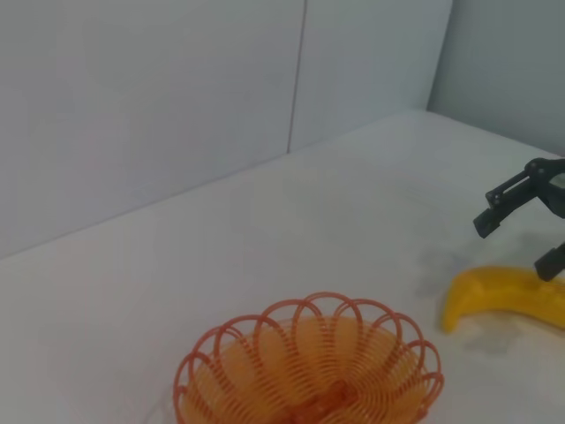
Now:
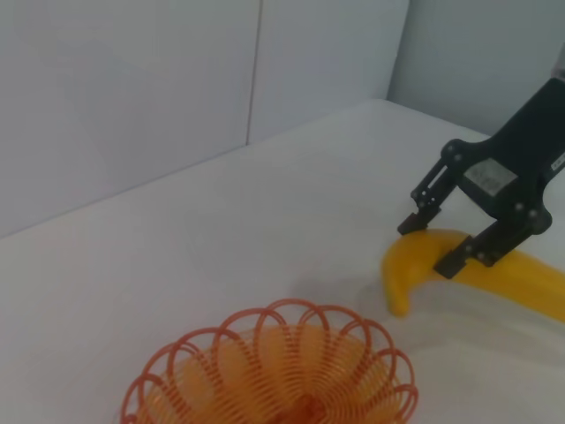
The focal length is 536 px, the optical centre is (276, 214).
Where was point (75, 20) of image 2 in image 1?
[136, 38]
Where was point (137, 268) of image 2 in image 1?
[186, 264]
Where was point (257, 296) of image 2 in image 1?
[296, 292]
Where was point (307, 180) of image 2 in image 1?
[346, 186]
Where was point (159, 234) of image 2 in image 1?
[206, 234]
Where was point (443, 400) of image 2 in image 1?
[472, 393]
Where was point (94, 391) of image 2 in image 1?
[148, 370]
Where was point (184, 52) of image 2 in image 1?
[232, 66]
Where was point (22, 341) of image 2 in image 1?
[85, 325]
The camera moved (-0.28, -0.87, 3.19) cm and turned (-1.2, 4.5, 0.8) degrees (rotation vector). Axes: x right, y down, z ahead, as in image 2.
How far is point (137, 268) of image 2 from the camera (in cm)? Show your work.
In image 1: (186, 264)
Lens distortion: small
Corrected for the turn = (186, 264) rotated by (1.2, -4.5, -0.8) degrees = (143, 255)
Shift in y = 255 - 268 = -13 px
Pixels from centre = 255 - 214 = 41 px
Depth = (focal length * move down - pixels from centre * move ahead) / shift = (536 * (-0.87) - 41 * 3.19) / (-13) = (-466.32 - 130.79) / (-13) = -597.11 / (-13) = 45.9 cm
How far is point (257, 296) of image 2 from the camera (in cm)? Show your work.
In image 1: (296, 292)
Lens distortion: small
Corrected for the turn = (296, 292) rotated by (1.2, -4.5, -0.8) degrees = (255, 281)
Shift in y = 281 - 296 = -15 px
Pixels from centre = 281 - 214 = 67 px
Depth = (focal length * move down - pixels from centre * move ahead) / shift = (536 * (-0.87) - 67 * 3.19) / (-15) = (-466.32 - 213.73) / (-15) = -680.05 / (-15) = 45.3 cm
